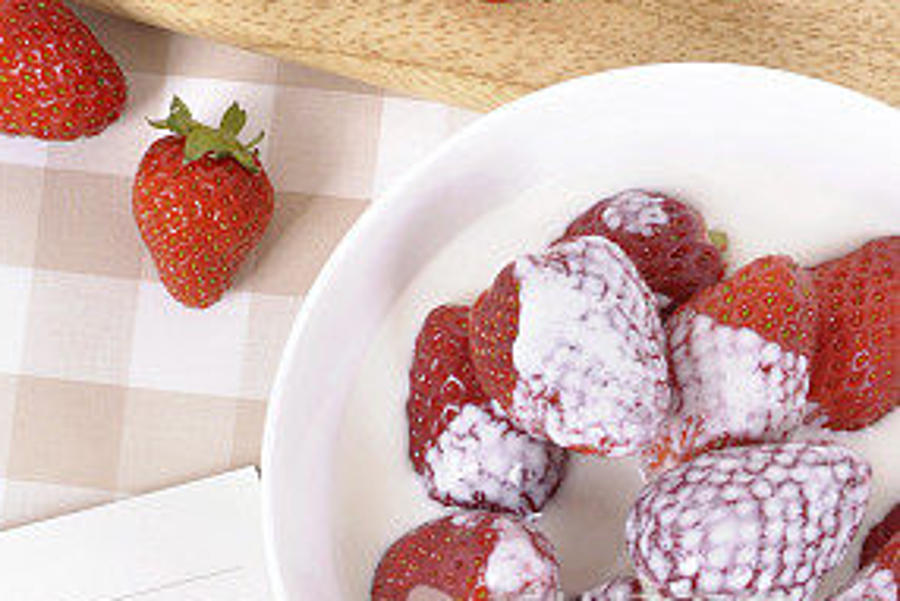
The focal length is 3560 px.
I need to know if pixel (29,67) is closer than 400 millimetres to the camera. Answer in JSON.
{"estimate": false}

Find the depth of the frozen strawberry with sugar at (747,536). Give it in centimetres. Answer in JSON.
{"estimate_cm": 58.5}

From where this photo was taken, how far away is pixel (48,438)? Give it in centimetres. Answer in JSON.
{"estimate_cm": 66.2}

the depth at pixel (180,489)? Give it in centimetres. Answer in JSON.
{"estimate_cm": 65.7}

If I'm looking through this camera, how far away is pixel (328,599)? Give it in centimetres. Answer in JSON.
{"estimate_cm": 62.3}

